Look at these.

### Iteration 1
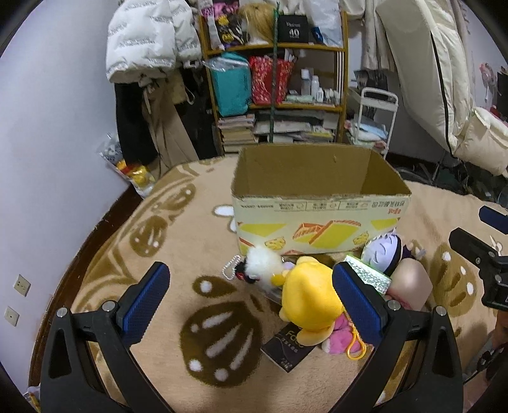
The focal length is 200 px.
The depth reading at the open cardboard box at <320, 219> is 23.1 cm.

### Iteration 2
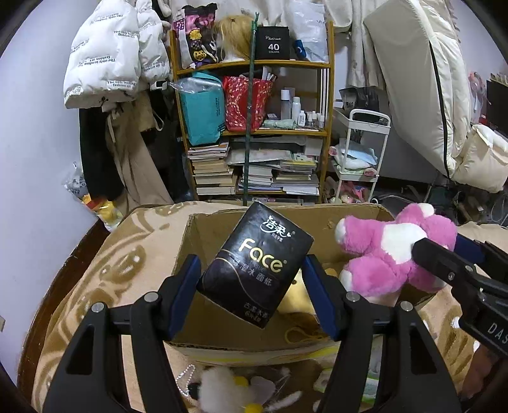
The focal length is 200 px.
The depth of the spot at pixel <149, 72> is 56.2 cm.
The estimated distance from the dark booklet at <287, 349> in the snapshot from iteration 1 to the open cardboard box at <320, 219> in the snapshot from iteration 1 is 16.2 cm.
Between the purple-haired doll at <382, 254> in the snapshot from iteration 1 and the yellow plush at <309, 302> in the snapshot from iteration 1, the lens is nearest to the yellow plush.
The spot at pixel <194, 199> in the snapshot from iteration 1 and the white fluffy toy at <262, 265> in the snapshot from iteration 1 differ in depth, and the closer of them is the white fluffy toy at <262, 265> in the snapshot from iteration 1.
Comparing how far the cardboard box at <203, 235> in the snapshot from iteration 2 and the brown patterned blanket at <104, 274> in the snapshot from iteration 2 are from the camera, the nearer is the cardboard box.
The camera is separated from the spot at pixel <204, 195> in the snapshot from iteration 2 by 106.1 cm.
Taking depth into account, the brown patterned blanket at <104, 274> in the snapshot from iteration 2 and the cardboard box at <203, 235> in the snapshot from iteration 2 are 24.7 cm apart.
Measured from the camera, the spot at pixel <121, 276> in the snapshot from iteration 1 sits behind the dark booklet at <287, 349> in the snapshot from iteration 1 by 11.3 cm.
